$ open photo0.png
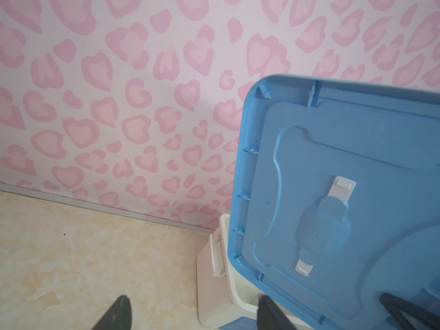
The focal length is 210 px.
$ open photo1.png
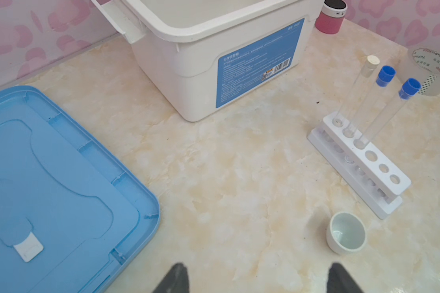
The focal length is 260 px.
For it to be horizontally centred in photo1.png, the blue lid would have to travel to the right.
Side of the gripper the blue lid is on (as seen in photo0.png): right
